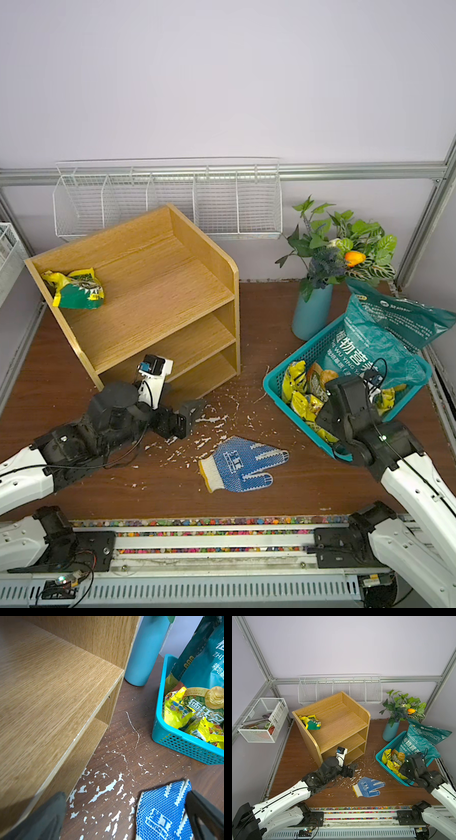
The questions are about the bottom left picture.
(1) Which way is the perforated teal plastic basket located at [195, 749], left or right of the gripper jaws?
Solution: Right.
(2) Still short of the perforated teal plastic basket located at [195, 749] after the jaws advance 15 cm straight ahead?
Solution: Yes.
